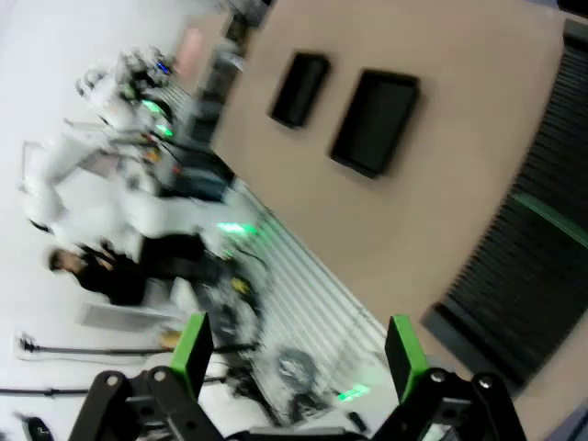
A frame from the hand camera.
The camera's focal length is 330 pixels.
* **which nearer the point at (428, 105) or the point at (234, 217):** point at (428, 105)
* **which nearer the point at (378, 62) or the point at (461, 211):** point at (461, 211)
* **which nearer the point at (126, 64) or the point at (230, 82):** point at (126, 64)
